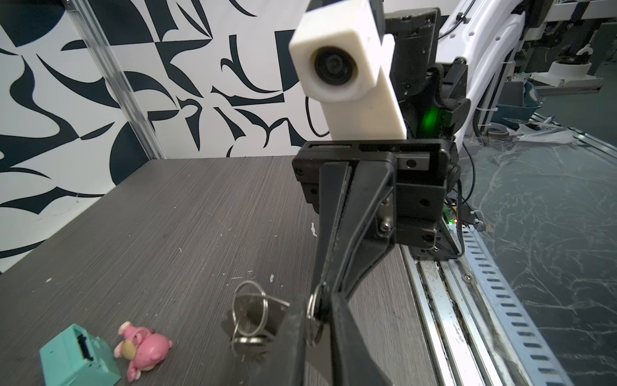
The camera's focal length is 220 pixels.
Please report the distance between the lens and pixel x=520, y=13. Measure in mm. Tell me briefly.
300 millimetres.
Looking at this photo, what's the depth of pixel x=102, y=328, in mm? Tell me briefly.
Roughly 298 millimetres from the viewpoint.
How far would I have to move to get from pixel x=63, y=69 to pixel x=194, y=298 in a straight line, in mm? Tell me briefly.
622 millimetres or so.
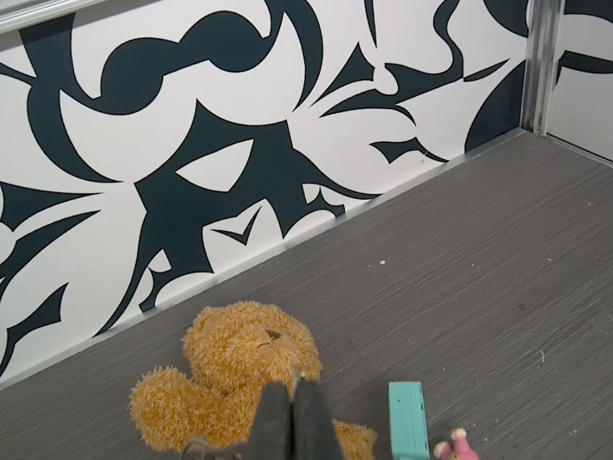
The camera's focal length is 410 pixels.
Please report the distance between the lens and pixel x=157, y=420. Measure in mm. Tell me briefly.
346 millimetres.
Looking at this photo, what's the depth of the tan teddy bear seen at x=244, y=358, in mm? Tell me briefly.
Roughly 401 millimetres from the viewpoint.
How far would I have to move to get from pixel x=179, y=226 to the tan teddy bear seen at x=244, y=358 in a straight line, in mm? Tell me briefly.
271 millimetres or so.
